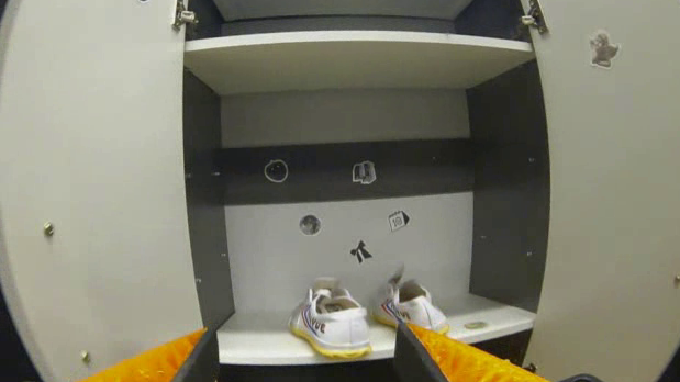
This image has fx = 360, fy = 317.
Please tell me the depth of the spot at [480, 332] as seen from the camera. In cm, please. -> 40.6 cm
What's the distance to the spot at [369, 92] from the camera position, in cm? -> 62.4 cm
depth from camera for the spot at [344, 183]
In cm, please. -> 63.4 cm
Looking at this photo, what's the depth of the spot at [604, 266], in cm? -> 28.9 cm
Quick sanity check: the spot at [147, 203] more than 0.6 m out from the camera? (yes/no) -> no
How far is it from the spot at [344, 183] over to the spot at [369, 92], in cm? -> 19.7 cm
